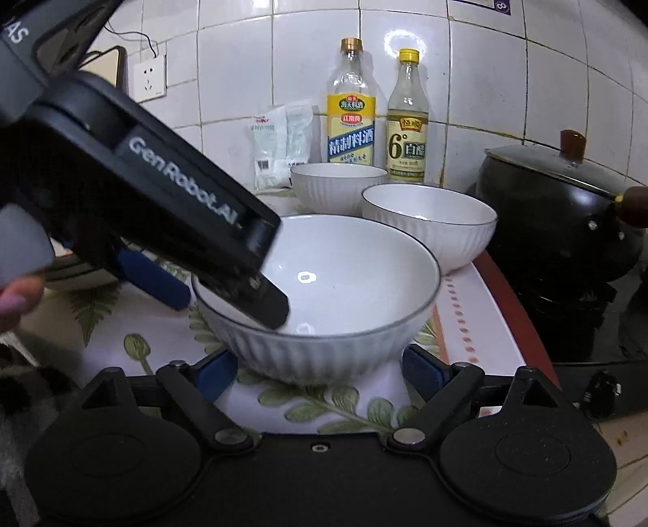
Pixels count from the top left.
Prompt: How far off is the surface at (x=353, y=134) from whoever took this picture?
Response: Around 16.7in.

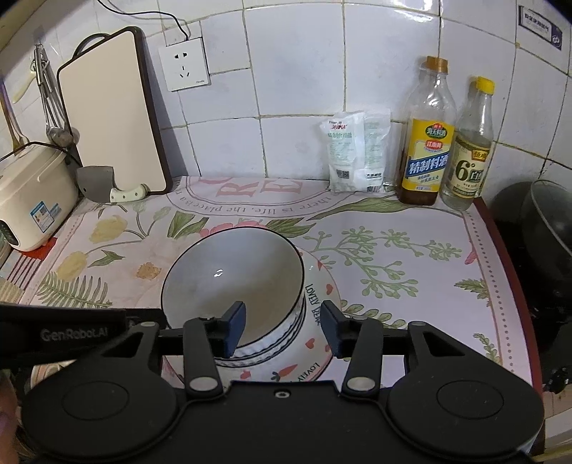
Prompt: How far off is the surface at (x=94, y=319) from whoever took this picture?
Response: Around 3.3in.

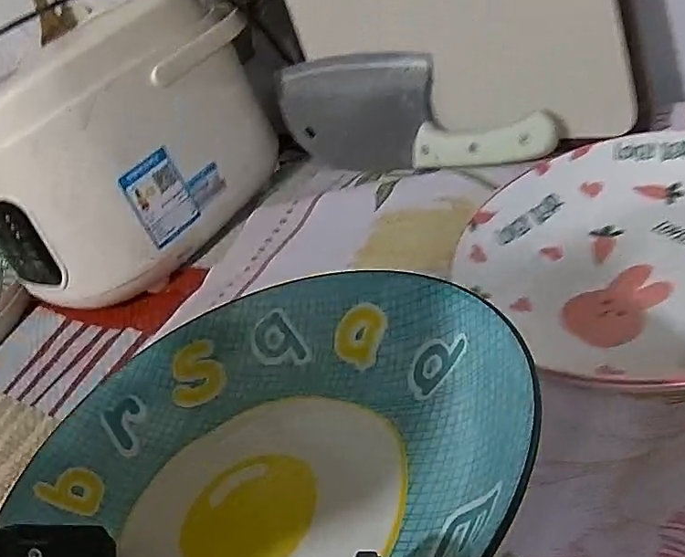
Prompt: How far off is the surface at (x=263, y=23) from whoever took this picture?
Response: Around 22.5in.

